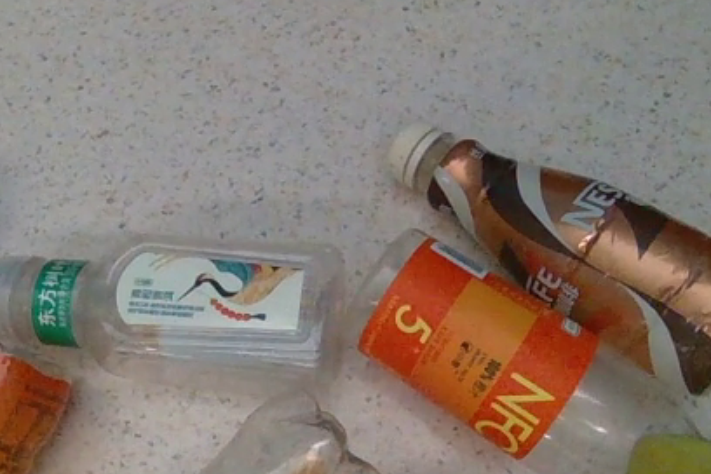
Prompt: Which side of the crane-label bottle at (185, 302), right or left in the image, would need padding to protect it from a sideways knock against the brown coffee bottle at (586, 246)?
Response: Right

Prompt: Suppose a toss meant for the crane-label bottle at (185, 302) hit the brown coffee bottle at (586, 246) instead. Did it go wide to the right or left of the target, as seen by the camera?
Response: Right

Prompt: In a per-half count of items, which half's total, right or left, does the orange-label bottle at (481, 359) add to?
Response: Right

